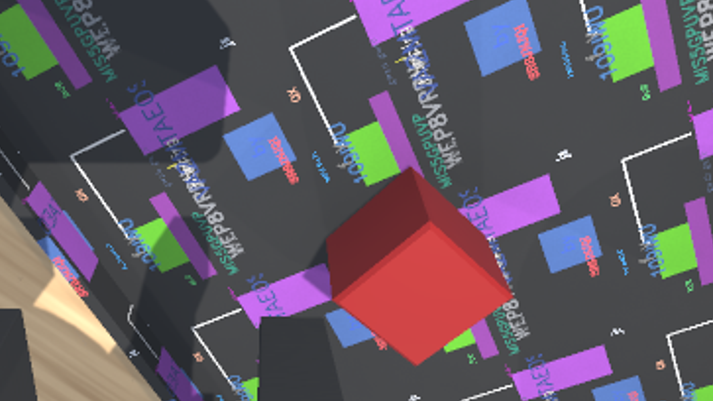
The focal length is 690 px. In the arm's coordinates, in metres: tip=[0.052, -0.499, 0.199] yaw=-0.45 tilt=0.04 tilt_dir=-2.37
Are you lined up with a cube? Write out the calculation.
Cube: pixel (413, 268)
Spot straight below the gripper: (212, 102)
Error right in the image ≈ 0.056 m
Error up in the image ≈ -0.031 m
Image right, in the arm's axes = (cos(yaw), sin(yaw)) = (cos(-0.45), sin(-0.45)) = (0.900, -0.435)
Image up, in the arm's axes = (-sin(yaw), cos(yaw)) = (0.435, 0.900)
Move = error right · image right + error up · image up = 0.056 · (0.900, -0.435) + (-0.031) · (0.435, 0.900) = (0.037, -0.052) m
New position = tip + move = (0.052, -0.499) + (0.037, -0.052) = (0.089, -0.551) m
Distance to move = √(0.037² + (-0.052)²) = 0.064 m
Lined up (within 0.02 m)? 0.064 ≥ 0.02, so no
